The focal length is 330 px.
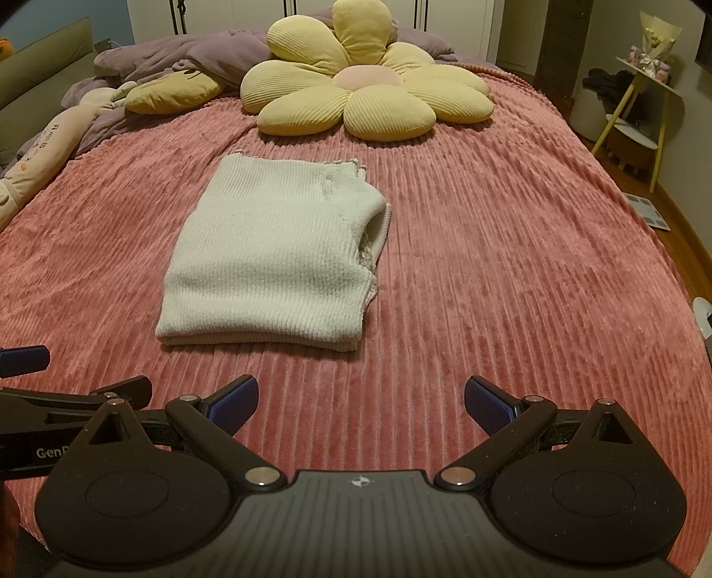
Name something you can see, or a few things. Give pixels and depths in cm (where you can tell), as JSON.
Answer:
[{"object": "yellow-legged side table", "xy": [658, 150]}, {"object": "yellow flower-shaped cushion", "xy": [360, 89], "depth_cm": 51.7}, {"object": "garment", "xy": [271, 262], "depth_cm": 27.9}]

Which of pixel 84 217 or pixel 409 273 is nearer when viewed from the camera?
pixel 409 273

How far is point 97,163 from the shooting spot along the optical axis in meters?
0.561

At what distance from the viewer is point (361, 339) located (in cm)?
28.2

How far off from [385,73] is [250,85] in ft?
0.957

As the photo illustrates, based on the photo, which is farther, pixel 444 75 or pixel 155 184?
pixel 444 75

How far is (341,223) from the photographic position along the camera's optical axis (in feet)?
0.964

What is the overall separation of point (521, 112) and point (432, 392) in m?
0.661

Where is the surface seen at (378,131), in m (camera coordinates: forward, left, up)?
(0.470, -0.029, 0.265)

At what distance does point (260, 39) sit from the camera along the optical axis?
24.16 inches

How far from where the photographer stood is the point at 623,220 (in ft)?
1.232

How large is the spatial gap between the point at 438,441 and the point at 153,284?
13.03 inches

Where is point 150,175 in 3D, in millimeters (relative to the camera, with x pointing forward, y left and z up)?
(480, 378, 227)

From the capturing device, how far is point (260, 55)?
0.607 m

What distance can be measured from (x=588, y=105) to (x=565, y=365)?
2.285 metres

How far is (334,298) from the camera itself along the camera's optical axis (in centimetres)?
27.1

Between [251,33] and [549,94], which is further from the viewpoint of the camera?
[549,94]

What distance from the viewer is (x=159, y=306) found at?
0.997 ft
